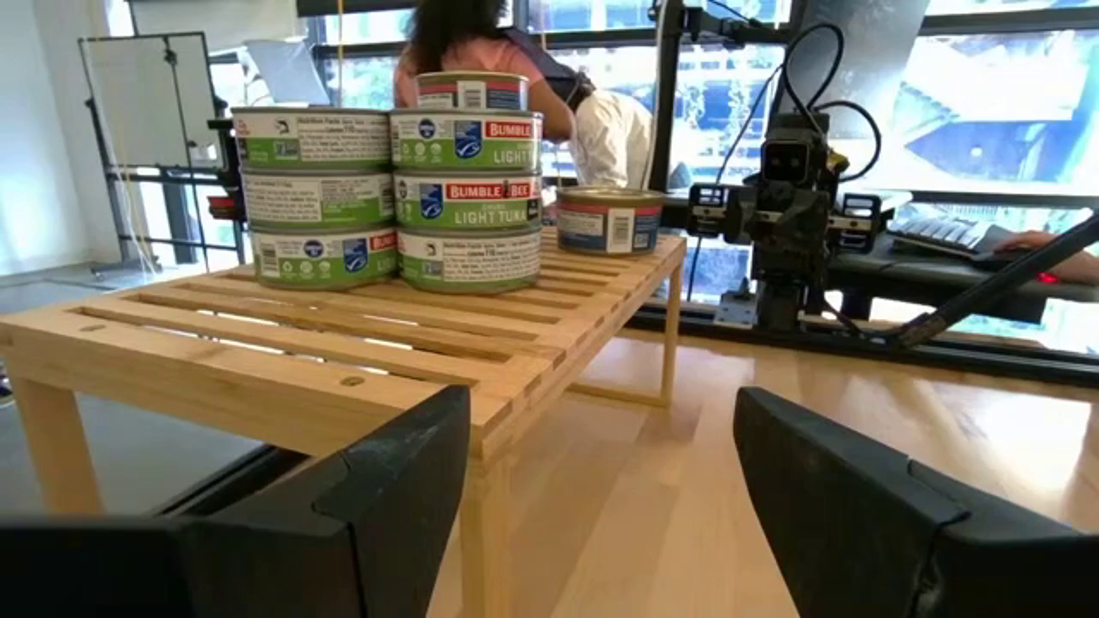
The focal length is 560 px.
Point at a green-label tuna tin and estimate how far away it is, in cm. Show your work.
Pixel: (443, 139)
Edge pixels: (391, 139), (539, 142)
Size in pixels = √((539 - 391)² + (142 - 139)²) = 148 px
Actual size ≈ 7.8 cm
Distance = focal length × actual size / size in pixels = 560 × 7.8 / 148 = 29.5 cm
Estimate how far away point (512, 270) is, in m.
0.312
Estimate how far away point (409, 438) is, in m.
0.078
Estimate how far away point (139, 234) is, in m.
3.599
